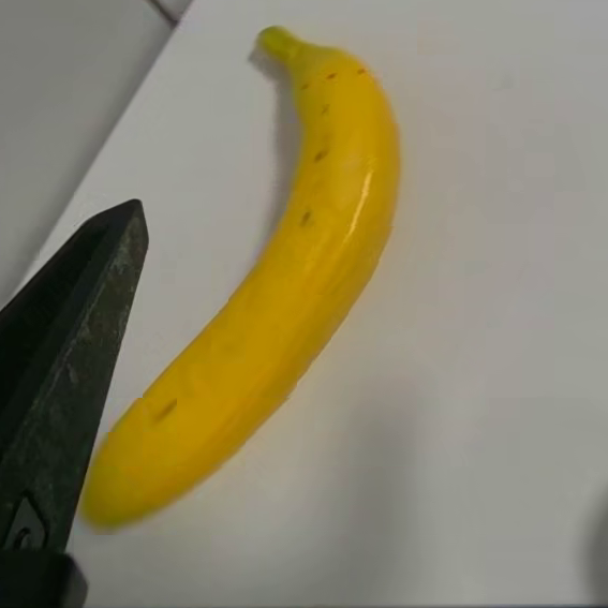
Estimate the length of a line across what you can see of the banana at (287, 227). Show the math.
True size ~ 16.5 cm
Endpoints: (184, 493), (354, 58)
Size in pixels = sqrt((354 - 184)**2 + (493 - 58)**2) = 467 px
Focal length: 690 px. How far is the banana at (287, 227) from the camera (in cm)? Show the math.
Depth = focal length * true size / size in pixels = 690 * 16.5 / 467 = 24.4 cm
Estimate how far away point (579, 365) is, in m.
0.24
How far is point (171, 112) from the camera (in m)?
0.30
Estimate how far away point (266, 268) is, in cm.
22.5
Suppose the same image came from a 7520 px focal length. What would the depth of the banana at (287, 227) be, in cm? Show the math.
Depth = focal length * true size / size in pixels = 7520 * 16.5 / 467 = 265.7 cm
